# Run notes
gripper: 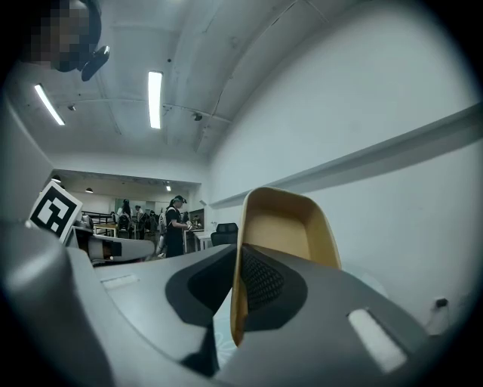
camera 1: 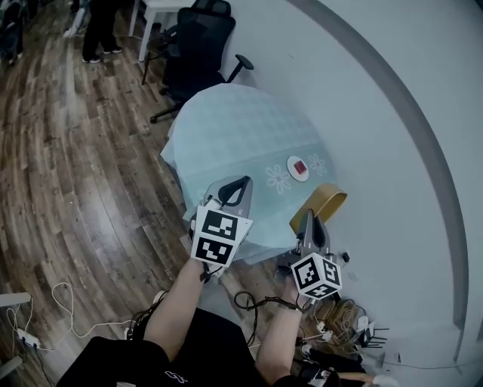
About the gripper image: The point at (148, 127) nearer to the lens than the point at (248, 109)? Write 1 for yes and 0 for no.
0
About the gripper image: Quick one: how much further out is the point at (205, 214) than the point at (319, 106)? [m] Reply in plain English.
The gap is 2.58 m.
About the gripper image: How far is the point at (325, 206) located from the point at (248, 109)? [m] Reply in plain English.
They're about 1.78 m apart.
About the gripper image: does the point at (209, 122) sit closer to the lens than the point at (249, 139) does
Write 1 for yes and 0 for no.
0
